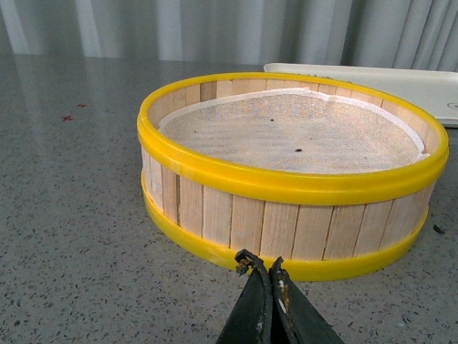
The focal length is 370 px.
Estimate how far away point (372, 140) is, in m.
0.321
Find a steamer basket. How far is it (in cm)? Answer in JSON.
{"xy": [337, 226], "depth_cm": 19.3}
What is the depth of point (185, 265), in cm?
21.8
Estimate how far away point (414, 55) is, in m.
0.699
